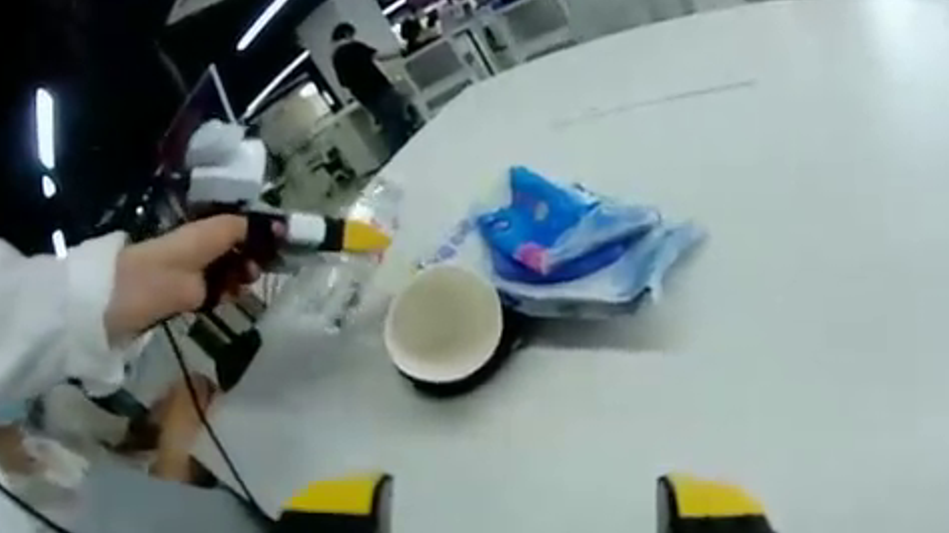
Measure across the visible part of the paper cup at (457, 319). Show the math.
Real size ≈ 8.0 cm
Edges: (401, 375), (492, 285)
Size in pixels = √((492 - 401)² + (375 - 285)²) = 128 px
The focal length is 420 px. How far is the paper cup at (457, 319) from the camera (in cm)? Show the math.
Depth = focal length · real size / size in pixels = 420 · 8.0 / 128 = 26.2 cm
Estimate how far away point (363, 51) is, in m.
3.00
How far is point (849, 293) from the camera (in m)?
0.19
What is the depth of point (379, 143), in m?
3.96
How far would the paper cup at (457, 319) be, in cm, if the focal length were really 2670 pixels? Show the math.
Depth = focal length · real size / size in pixels = 2670 · 8.0 / 128 = 166.9 cm
